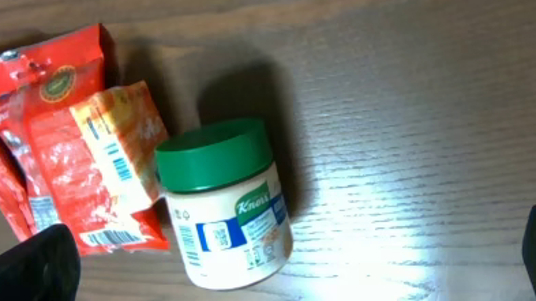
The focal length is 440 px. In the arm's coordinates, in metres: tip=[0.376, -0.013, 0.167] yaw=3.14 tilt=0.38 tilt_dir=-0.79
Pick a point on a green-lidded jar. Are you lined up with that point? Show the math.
Green-lidded jar: pixel (216, 161)
Spot straight below the gripper: (372, 103)
Offset right in the picture: about -0.074 m
Offset up in the picture: about -0.024 m
Picture right, in the arm's axes = (cos(yaw), sin(yaw)) = (cos(3.14), sin(3.14)) = (-1.000, 0.002)
Picture up, in the arm's axes = (-sin(yaw), cos(yaw)) = (-0.002, -1.000)
Move = offset right * picture right + offset up * picture up = -0.074 * (-1.000, 0.002) + (-0.024) * (-0.002, -1.000) = (0.074, 0.024) m
New position = tip + move = (0.376, -0.013) + (0.074, 0.024) = (0.450, 0.011) m
Distance to move = sqrt(0.074^2 + 0.024^2) = 0.078 m
Lined up (within 0.02 m)? 0.078 >= 0.02, so no
